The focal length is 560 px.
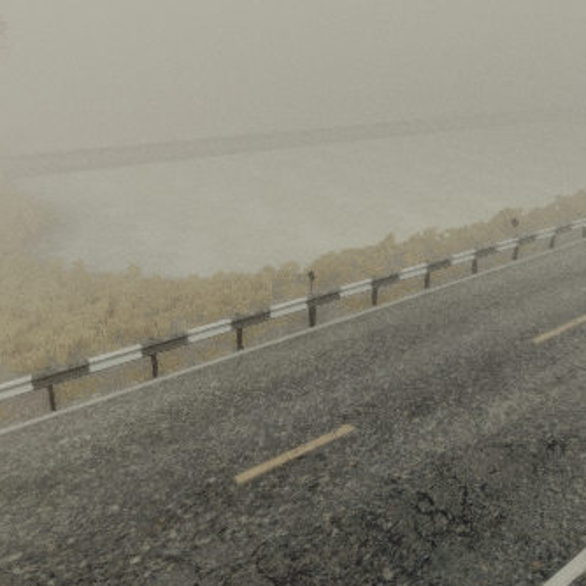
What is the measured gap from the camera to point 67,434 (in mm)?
10116

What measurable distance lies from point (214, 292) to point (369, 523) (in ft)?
28.4

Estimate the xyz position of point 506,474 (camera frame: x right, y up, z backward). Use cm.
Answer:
(319, -263, -893)

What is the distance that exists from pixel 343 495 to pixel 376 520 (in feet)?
1.97

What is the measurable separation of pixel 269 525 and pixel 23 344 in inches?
330

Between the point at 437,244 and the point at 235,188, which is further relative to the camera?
the point at 235,188

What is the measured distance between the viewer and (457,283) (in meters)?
16.2

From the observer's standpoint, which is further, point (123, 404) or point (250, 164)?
point (250, 164)

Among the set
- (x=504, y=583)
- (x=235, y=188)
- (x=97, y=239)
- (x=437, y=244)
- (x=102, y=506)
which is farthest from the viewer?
(x=235, y=188)

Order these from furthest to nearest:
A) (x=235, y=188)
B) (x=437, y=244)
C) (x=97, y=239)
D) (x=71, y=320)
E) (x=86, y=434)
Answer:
(x=235, y=188)
(x=97, y=239)
(x=437, y=244)
(x=71, y=320)
(x=86, y=434)

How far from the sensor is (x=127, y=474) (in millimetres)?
9058

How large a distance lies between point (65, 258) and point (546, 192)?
24.5 m

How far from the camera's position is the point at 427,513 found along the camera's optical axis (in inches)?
325

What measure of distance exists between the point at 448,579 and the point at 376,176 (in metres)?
31.0

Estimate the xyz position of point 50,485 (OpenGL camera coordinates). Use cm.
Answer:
(-363, -278, -890)

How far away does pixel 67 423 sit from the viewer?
34.2 feet

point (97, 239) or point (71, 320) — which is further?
point (97, 239)

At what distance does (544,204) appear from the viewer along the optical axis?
27.6 meters

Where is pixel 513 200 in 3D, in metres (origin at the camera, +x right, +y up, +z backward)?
(11.32, 4.88, -28.50)

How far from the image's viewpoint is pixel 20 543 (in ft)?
25.9

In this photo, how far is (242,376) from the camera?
1172 centimetres

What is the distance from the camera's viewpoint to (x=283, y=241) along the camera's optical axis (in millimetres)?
22658
